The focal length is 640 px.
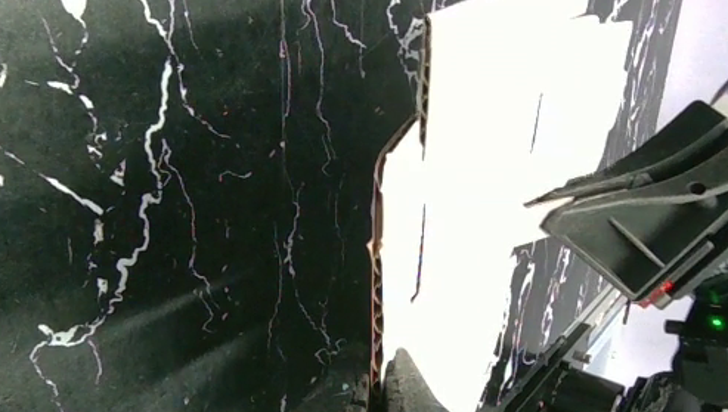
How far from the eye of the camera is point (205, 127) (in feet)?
0.611

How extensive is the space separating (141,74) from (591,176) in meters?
0.227

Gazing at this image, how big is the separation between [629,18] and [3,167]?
0.495m

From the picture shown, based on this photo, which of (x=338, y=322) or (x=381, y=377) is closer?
(x=381, y=377)

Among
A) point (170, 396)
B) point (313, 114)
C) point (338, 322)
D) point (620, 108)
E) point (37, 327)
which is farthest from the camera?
point (620, 108)

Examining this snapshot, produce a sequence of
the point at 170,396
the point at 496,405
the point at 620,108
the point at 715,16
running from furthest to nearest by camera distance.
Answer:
the point at 715,16
the point at 620,108
the point at 496,405
the point at 170,396

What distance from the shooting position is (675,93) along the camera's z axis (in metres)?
0.706

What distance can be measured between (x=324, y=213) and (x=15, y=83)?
0.393ft

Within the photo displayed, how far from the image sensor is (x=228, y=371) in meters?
0.215

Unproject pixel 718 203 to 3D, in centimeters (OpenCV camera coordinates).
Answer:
(18.0, -0.2, 31.7)

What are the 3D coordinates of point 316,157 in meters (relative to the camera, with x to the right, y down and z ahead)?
(-0.016, -0.017, 0.231)

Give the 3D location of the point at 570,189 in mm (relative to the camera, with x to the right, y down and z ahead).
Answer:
(99, -8, 305)

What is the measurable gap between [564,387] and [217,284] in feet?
1.443

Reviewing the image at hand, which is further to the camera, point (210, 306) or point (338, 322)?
point (338, 322)

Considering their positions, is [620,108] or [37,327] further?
[620,108]

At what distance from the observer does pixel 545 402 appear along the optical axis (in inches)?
21.63

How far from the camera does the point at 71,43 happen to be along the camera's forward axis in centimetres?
15.0

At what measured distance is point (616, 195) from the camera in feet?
1.008

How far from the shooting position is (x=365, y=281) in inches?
10.91

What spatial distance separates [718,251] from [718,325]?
9.9cm

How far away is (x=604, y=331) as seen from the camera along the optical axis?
2.385 ft

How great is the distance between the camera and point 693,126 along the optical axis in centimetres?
33.6

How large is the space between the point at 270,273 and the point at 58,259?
0.079 m
